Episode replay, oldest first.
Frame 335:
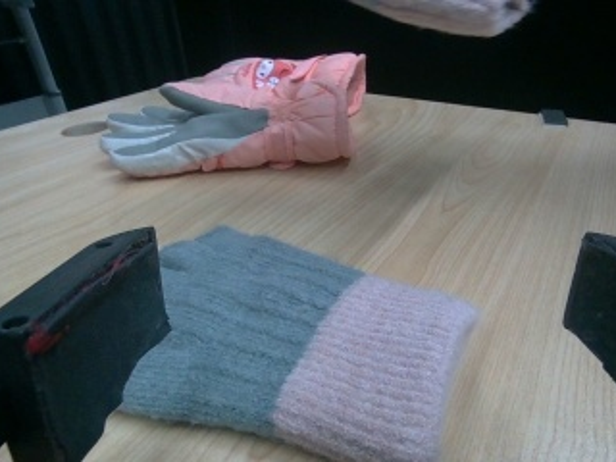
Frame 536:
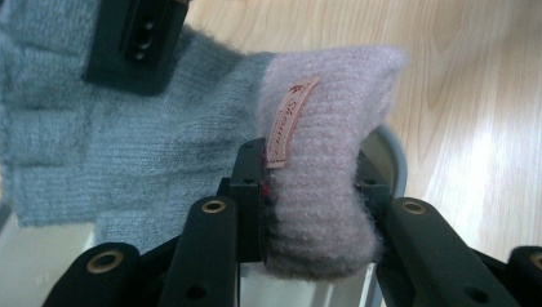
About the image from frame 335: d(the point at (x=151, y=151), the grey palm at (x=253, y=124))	0.080 m.
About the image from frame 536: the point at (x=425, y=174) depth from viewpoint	0.222 m.
